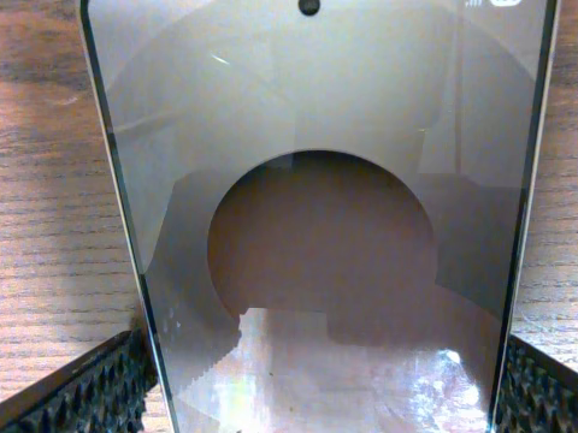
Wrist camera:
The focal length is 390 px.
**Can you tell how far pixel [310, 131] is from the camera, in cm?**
6.8 cm.

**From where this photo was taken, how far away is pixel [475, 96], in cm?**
6.4 cm.

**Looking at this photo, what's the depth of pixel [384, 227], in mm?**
75 mm.

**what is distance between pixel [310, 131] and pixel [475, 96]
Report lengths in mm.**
29 mm.

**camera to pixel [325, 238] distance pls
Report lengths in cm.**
7.7 cm.

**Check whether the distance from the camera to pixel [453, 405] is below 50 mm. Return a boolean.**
False

